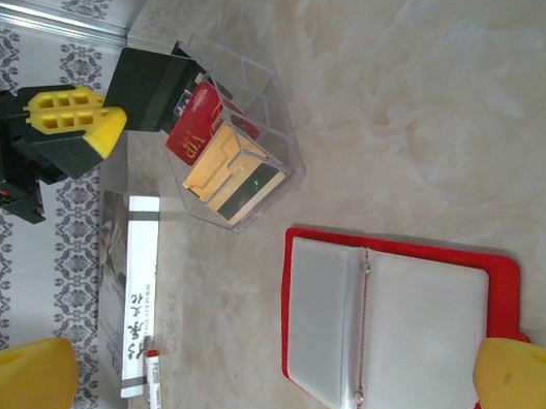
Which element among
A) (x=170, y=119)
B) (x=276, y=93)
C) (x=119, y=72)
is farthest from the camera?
(x=170, y=119)

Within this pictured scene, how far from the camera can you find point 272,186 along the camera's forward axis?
0.976 ft

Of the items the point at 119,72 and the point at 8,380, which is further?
the point at 119,72

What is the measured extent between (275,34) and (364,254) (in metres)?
0.192

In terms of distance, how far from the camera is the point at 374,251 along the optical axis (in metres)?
0.218

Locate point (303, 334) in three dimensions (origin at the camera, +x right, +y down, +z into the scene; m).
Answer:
(0.020, 0.085, 0.265)

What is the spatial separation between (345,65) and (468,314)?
158 millimetres

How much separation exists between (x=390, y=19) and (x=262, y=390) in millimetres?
278

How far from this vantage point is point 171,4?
532mm

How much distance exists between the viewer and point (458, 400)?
17.4cm

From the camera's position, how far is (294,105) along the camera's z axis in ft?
0.968

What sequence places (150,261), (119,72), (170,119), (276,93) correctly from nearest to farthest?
(119,72) → (276,93) → (170,119) → (150,261)

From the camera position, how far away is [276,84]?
1.027ft

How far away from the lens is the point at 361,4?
24.0 centimetres

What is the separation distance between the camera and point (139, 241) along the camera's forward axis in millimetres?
533

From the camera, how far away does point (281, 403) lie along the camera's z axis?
29.7 centimetres

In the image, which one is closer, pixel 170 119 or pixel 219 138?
pixel 219 138

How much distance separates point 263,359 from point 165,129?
210mm

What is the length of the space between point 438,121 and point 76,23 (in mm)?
737

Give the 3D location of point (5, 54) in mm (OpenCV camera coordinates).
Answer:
(-448, -252, 677)

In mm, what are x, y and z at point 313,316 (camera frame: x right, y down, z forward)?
(26, 71, 255)

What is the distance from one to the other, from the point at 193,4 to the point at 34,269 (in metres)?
0.496

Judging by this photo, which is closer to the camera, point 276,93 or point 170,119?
point 276,93
